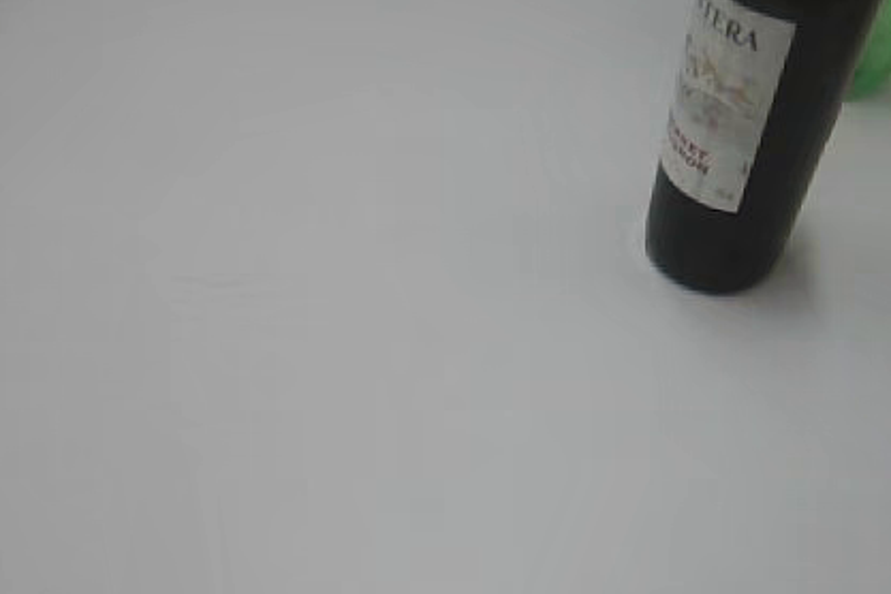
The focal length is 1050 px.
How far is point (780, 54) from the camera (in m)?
0.345
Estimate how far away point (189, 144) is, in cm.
48.0
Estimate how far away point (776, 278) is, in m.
0.446
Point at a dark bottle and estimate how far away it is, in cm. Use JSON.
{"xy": [785, 7], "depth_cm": 33.3}
